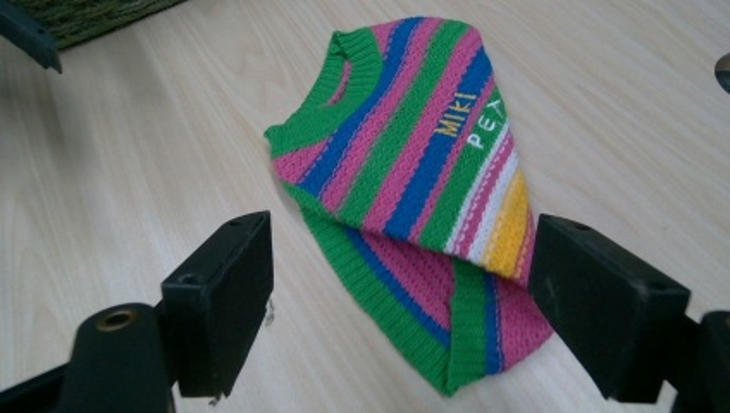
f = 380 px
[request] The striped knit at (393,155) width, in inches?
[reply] 4.6 in
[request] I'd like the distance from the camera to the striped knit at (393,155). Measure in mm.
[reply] 217 mm
